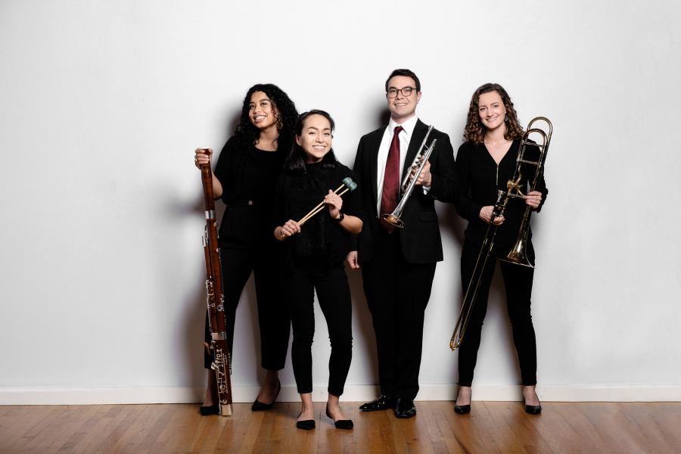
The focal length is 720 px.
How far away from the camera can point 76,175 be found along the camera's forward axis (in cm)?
387

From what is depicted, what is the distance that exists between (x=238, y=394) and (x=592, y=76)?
8.29 feet

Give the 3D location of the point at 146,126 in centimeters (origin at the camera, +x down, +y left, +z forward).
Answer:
(-54, 104, 384)

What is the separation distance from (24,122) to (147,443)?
1.85 metres

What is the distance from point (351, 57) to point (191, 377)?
1918 millimetres

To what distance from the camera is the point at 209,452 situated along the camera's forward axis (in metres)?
3.09

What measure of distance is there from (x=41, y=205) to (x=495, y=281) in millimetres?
2486

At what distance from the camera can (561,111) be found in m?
3.80

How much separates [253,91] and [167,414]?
1.69m

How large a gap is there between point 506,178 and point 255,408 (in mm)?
1714

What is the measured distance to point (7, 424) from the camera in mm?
3553

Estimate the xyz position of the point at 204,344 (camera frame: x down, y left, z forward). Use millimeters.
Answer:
(576, 665, 3523)

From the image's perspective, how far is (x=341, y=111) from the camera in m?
3.81

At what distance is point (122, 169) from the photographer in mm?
3863

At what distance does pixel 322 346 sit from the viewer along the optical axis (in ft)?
12.8

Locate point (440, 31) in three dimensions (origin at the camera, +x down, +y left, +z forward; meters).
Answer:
(-1.03, -0.53, 3.79)

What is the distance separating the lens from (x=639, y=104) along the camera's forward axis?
12.5 feet

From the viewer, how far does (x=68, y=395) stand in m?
3.90
